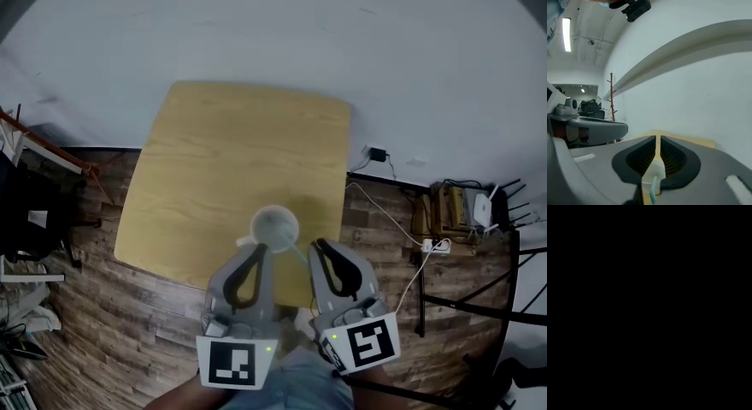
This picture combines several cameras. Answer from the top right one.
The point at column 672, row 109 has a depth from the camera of 57 centimeters.
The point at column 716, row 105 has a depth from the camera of 32 centimeters.
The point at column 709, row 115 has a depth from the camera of 36 centimeters.
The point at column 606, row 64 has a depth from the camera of 223 centimeters.
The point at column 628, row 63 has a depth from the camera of 85 centimeters.
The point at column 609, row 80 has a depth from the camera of 167 centimeters.
